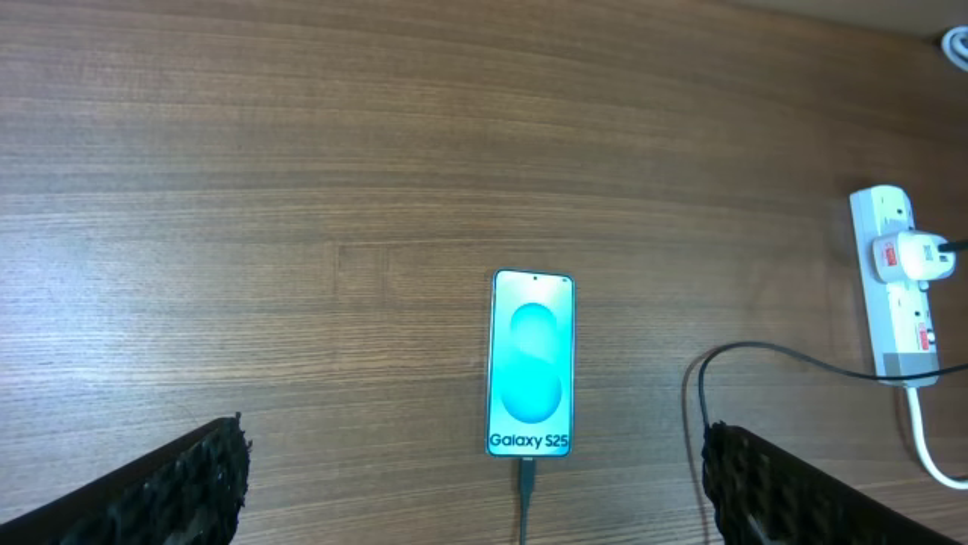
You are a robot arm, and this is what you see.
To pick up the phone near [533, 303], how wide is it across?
about 7.0 cm

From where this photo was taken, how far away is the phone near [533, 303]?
about 40.3 cm

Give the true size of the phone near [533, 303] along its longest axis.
about 14.6 cm

